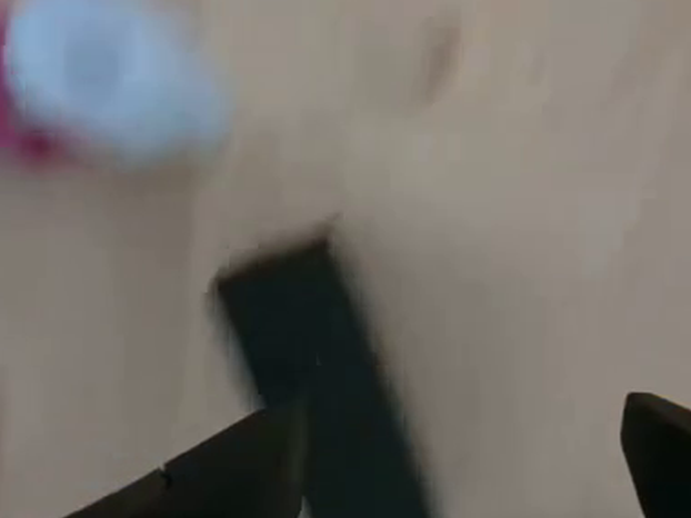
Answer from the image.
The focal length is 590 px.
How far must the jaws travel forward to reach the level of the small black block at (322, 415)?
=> 2.6 inches forward.
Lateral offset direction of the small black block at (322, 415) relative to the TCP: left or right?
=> Pretty sure it's left.
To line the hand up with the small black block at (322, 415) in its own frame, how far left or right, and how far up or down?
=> You'd move 1.5 inches left and 1.5 inches down.
